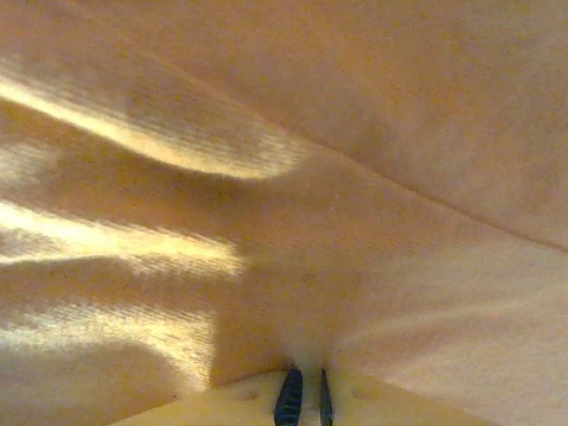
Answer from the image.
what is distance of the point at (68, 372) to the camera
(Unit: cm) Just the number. 7.8
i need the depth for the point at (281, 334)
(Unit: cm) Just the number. 8.5
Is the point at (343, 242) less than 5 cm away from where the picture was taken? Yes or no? No.
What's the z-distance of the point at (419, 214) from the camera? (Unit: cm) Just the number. 8.2
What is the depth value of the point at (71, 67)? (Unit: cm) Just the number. 6.0
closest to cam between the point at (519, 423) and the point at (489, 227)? point at (489, 227)
